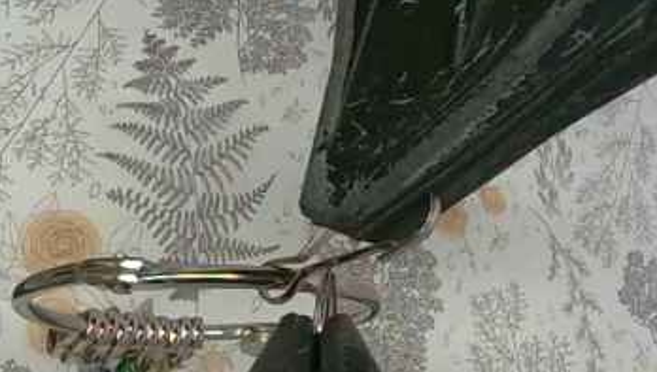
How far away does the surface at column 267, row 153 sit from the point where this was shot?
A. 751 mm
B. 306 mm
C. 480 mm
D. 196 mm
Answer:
C
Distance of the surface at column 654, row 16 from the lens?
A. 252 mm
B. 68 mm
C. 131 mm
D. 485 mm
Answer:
C
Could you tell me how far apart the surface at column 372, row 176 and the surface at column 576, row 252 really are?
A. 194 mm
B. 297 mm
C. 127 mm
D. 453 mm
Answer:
D
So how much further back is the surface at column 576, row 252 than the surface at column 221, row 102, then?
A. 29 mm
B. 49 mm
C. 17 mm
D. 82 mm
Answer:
D
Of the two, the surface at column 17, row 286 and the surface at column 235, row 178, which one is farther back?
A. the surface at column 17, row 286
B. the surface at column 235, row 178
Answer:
B
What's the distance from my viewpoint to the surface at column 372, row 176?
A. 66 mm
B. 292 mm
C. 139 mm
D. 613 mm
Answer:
C
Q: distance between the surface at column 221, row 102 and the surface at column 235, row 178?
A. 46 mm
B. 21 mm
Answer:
A
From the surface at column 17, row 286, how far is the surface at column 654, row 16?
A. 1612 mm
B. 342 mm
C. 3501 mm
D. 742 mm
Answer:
B
